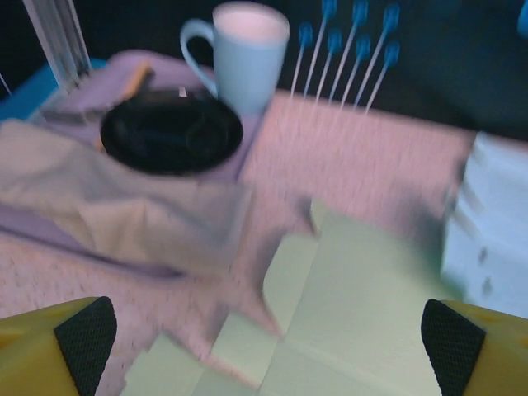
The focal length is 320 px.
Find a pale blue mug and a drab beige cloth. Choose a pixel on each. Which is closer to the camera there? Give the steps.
Pale blue mug: at (247, 62), depth ≈ 33.8 cm
Drab beige cloth: at (107, 205), depth ≈ 24.0 cm
Comparison: 24.0 < 33.8
Closer: drab beige cloth
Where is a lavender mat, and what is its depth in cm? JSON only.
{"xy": [123, 70], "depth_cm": 42.1}
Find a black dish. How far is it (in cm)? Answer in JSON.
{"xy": [170, 133], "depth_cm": 35.0}
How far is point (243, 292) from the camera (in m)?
0.268
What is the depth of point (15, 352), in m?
0.061
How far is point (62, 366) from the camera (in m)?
0.071
